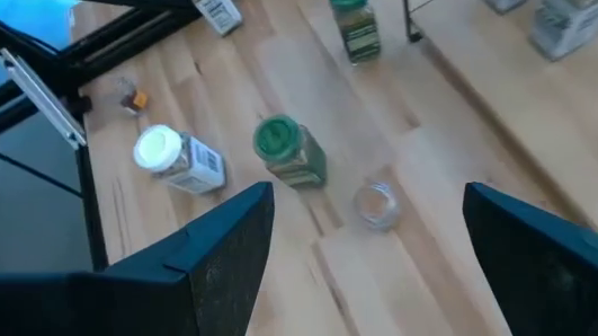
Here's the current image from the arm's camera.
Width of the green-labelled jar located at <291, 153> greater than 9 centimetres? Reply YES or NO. NO
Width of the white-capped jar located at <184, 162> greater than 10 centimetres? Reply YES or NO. NO
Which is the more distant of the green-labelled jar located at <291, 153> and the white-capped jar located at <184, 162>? the white-capped jar
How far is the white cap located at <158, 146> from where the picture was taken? 35.7 centimetres
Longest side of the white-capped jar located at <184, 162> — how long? 10.8 centimetres
